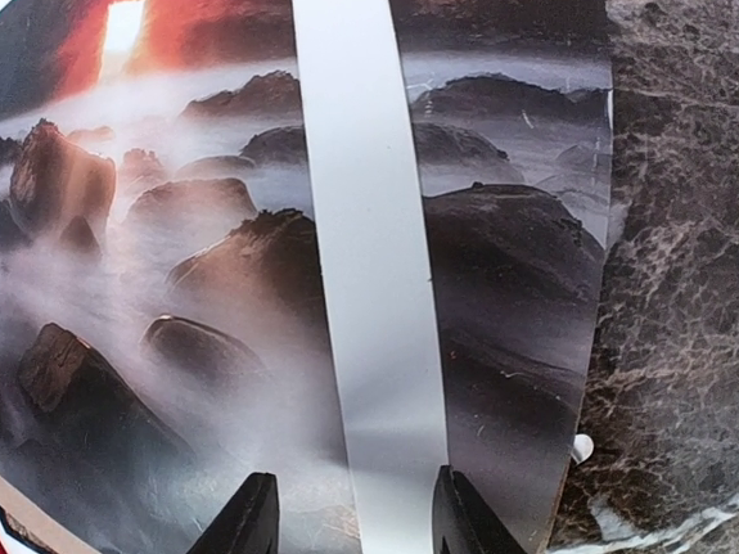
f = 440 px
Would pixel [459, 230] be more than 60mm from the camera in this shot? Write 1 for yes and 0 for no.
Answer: 1
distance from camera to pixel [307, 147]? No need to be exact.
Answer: Around 10cm.
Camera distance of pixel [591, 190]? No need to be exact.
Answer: Around 9cm.
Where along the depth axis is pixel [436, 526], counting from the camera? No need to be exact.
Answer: Around 9cm.
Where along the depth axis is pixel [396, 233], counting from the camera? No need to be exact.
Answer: Around 10cm.
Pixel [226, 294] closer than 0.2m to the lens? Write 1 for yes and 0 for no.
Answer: 1
